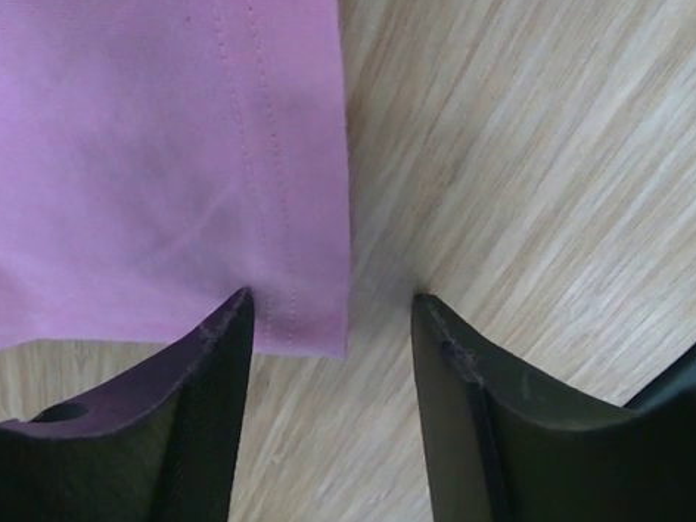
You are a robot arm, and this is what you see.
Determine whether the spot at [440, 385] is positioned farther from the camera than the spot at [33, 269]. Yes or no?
No.
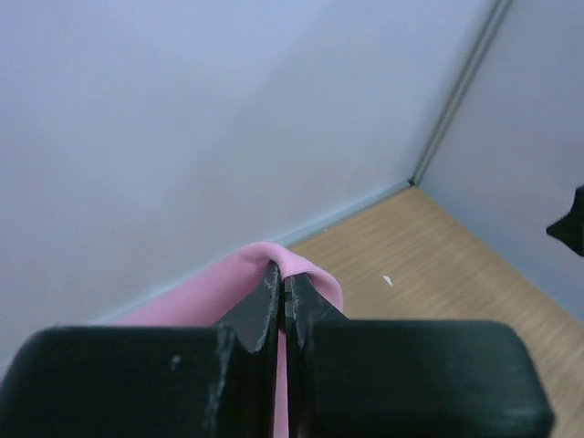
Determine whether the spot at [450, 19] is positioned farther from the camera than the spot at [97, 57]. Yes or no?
Yes.
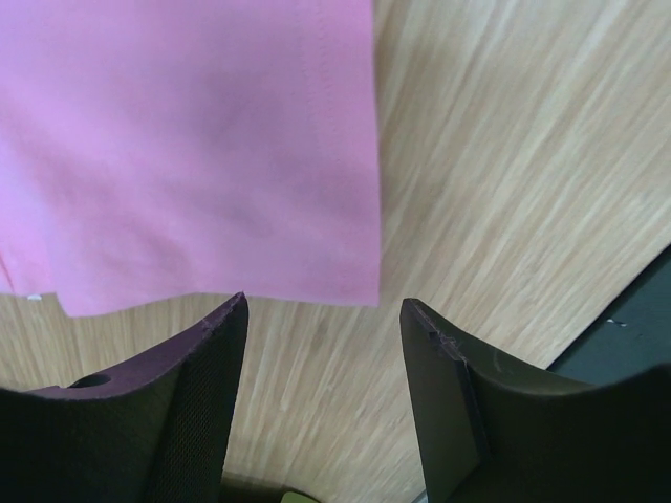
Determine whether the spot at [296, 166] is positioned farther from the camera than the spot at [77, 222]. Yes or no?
No.
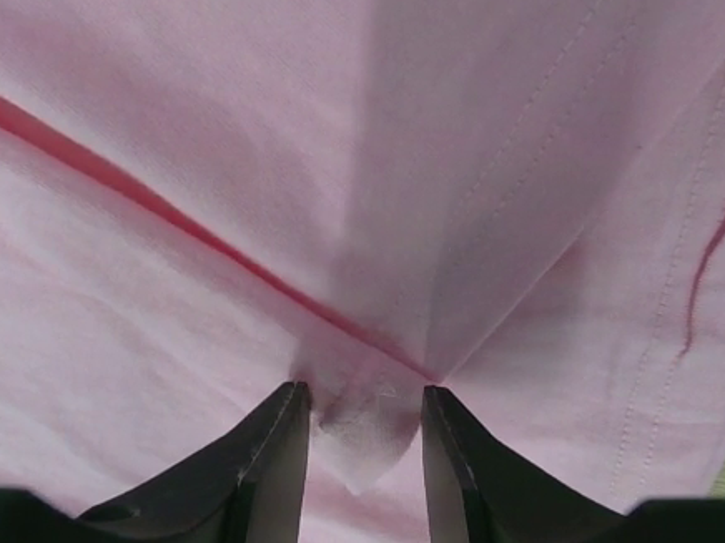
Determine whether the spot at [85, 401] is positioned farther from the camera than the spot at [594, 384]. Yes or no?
Yes.
